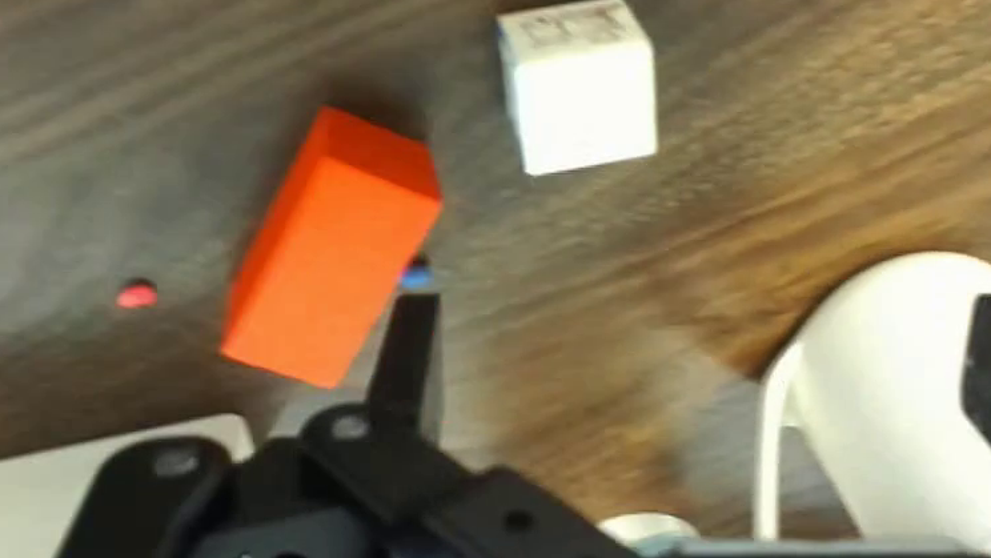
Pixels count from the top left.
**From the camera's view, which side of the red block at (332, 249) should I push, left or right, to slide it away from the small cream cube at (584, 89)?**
right

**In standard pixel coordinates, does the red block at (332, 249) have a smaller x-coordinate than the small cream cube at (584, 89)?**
yes

